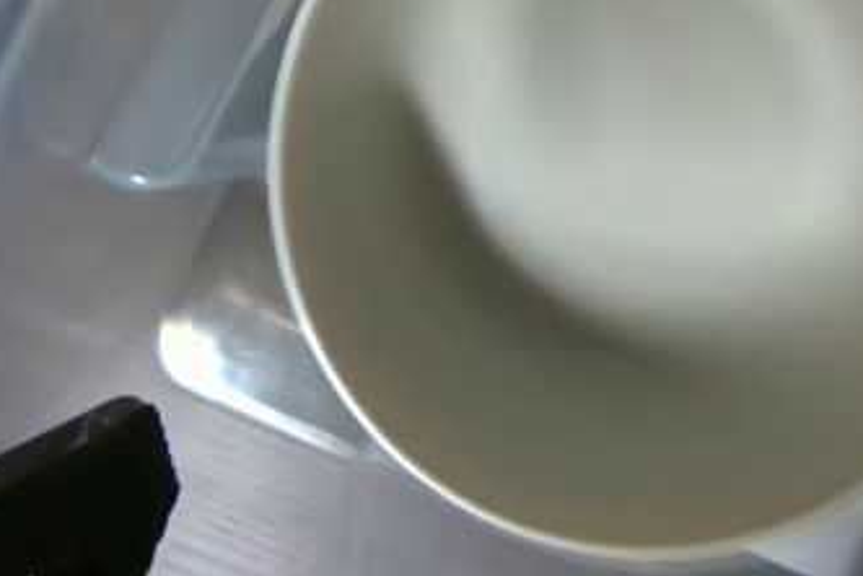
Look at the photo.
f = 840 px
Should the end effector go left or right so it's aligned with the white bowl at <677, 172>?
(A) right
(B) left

(A)

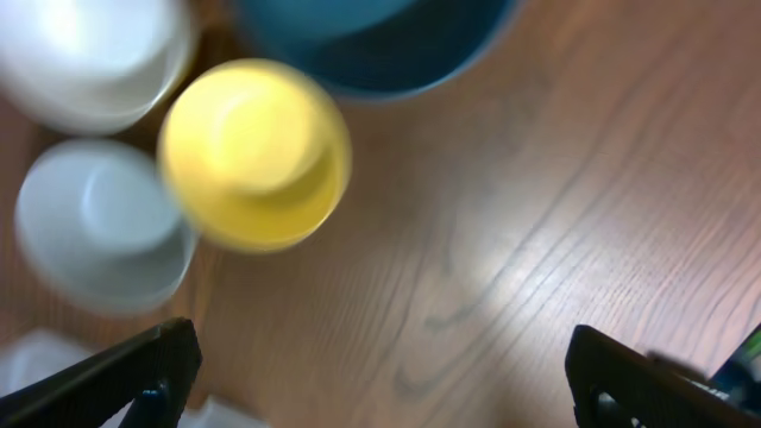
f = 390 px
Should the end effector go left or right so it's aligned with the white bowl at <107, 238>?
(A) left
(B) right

(A)

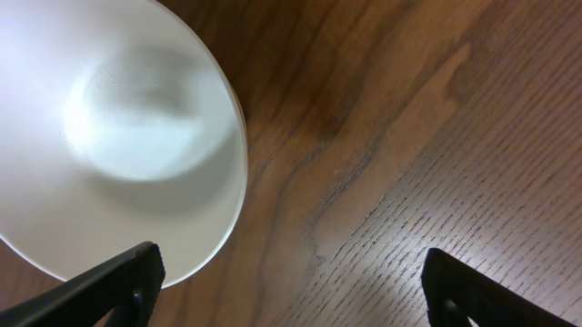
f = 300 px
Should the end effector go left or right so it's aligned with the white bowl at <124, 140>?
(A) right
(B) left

(B)

